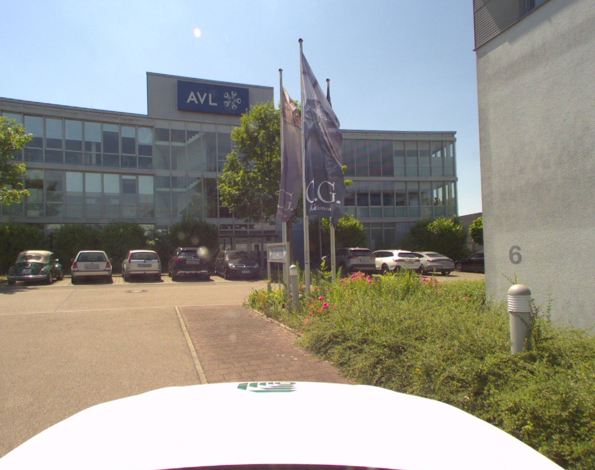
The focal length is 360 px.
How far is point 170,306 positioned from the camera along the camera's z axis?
31.1 feet

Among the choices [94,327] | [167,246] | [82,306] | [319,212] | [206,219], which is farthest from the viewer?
[206,219]

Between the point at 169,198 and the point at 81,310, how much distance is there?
21.3 meters

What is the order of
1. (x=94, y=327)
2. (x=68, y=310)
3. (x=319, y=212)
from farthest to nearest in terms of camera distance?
(x=68, y=310), (x=319, y=212), (x=94, y=327)

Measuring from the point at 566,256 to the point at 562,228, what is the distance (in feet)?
1.71

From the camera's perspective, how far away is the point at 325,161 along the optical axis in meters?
8.37

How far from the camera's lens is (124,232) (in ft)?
69.6

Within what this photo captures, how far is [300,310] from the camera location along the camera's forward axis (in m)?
7.69

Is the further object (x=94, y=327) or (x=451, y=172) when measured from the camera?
(x=451, y=172)

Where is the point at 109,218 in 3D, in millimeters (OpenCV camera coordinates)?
(-13426, -1171, 24325)

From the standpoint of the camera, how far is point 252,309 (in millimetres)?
9211

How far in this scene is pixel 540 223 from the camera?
7.80 metres

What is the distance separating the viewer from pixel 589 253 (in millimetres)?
6973

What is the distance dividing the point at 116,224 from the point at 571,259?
73.4 ft

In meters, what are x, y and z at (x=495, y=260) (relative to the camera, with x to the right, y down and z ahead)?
(4.47, 0.59, 8.80)

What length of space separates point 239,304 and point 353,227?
58.8 feet

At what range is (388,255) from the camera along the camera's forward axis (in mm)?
21715

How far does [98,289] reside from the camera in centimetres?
1338

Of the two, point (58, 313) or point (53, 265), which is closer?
point (58, 313)

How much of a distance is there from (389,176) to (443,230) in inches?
274

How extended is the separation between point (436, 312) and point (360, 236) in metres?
23.1

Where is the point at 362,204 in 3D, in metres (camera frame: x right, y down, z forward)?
(6.37, -3.05, 38.02)

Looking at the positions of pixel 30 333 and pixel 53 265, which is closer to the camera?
pixel 30 333
